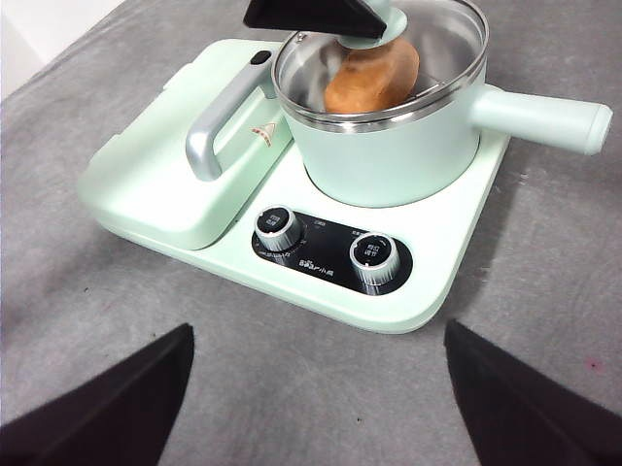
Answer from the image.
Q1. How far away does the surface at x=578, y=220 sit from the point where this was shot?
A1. 360 mm.

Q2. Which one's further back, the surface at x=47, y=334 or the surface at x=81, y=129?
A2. The surface at x=81, y=129.

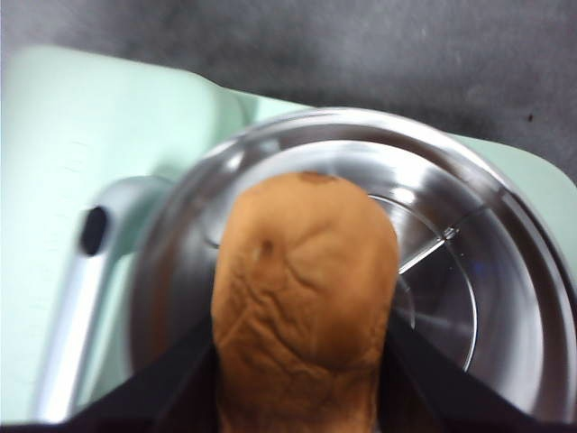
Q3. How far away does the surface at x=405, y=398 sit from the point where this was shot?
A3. 76 mm.

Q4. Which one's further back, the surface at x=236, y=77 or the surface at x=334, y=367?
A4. The surface at x=236, y=77.

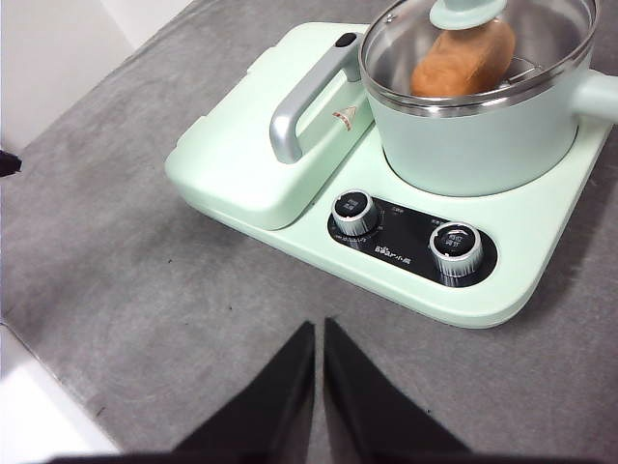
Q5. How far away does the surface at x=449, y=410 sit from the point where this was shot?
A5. 301 mm.

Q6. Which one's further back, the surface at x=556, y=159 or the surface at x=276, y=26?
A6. The surface at x=276, y=26.

